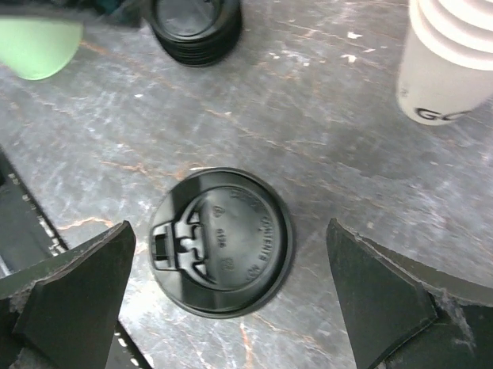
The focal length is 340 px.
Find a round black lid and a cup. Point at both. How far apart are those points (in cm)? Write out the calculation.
Round black lid: pixel (221, 229), depth ≈ 19.7 cm
Cup: pixel (32, 43), depth ≈ 36.7 cm
Offset in the image plane ≈ 27.7 cm
Depth offset = 36.7 - 19.7 = 17.0 cm
Distance = √(offset in the image plane² + depth offset²) = √(27.7² + 17.0²) = 32.5 cm
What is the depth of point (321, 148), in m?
0.31
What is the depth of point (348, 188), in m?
0.30
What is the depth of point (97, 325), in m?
0.11
